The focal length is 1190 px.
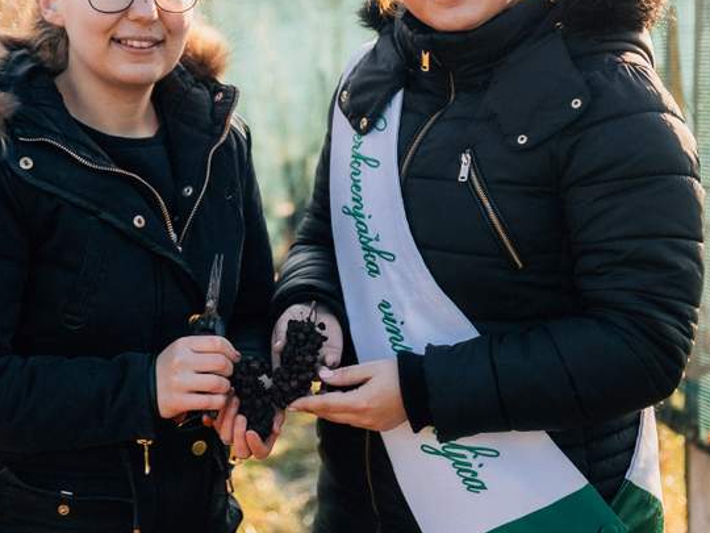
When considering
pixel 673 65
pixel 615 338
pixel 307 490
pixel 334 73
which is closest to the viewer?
pixel 615 338

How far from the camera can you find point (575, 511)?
201 cm

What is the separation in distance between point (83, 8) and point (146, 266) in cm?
46

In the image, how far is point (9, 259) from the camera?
6.25 feet

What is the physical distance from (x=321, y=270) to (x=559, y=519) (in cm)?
63

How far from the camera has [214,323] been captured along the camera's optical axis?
82.5 inches

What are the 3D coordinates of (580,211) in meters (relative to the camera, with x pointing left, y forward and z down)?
(-0.35, 1.84, -0.09)

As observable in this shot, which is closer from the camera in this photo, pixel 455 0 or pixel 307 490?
pixel 455 0

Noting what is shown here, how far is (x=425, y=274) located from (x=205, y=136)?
1.62 feet

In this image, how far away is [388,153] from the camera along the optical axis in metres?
2.10

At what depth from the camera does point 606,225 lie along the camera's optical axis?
1817 mm

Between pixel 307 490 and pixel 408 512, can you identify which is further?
pixel 307 490

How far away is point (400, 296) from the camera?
2.07 metres

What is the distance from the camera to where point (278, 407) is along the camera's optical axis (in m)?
1.98

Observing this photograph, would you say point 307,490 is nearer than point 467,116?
No

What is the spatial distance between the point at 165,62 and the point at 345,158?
371 millimetres

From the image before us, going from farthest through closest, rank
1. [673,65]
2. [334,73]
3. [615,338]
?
1. [334,73]
2. [673,65]
3. [615,338]

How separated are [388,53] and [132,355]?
0.72 meters

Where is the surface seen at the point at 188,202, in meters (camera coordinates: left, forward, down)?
(0.30, 2.12, -0.12)

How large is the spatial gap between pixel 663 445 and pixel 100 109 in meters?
3.05

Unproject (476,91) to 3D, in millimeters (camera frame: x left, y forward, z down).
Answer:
(-206, 2002, -297)

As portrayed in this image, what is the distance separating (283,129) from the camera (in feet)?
25.7

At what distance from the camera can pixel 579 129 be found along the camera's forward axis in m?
1.85
